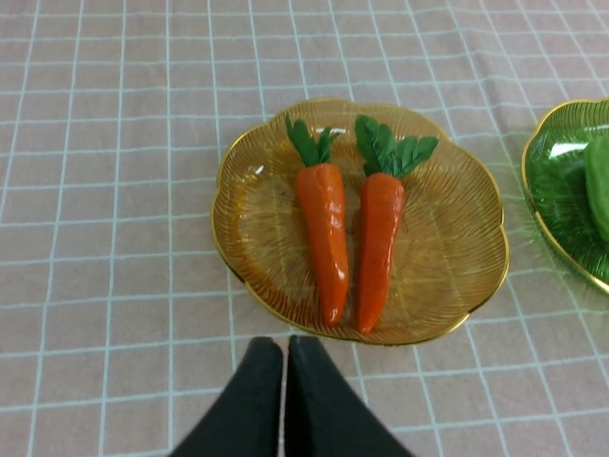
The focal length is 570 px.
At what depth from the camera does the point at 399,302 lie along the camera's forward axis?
0.471 metres

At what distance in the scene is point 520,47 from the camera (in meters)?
0.679

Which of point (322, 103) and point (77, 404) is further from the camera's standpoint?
point (322, 103)

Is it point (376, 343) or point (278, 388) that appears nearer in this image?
point (278, 388)

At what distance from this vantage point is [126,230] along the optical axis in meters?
0.487

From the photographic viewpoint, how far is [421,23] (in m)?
0.682

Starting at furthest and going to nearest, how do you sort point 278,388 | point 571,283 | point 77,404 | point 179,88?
point 179,88, point 571,283, point 77,404, point 278,388

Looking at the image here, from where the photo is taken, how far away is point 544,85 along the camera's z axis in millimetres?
647

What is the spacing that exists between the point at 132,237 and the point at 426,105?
1.080 feet

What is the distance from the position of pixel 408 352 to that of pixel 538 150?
24.8cm

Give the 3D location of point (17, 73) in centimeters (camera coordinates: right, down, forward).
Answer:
(-29.3, -15.9, 57.6)

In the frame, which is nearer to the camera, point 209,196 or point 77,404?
point 77,404

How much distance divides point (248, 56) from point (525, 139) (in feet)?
0.986

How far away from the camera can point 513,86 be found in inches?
25.16

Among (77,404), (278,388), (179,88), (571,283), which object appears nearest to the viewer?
(278,388)

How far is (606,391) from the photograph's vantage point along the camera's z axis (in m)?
0.454

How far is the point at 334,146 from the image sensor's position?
21.10 inches

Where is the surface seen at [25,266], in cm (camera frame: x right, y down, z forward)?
(-22.8, 3.1, 45.7)

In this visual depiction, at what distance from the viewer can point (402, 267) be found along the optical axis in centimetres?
49.1

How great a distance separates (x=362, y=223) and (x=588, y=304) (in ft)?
0.654

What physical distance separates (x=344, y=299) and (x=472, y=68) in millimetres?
344

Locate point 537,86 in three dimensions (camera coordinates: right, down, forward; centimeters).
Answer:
(25.4, -15.5, 64.5)

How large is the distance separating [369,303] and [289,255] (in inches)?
3.32
